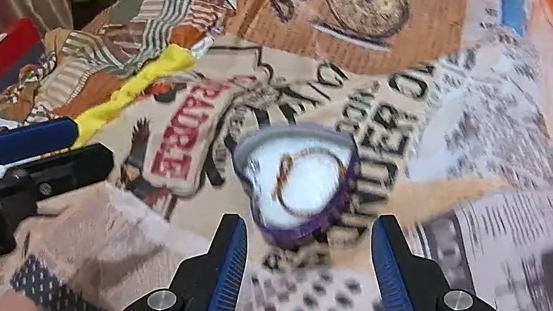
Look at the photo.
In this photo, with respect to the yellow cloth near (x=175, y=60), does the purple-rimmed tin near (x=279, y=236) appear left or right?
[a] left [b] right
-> b
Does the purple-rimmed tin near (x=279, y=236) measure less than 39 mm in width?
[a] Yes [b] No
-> b
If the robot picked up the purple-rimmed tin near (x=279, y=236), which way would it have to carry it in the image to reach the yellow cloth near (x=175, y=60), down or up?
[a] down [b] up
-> b
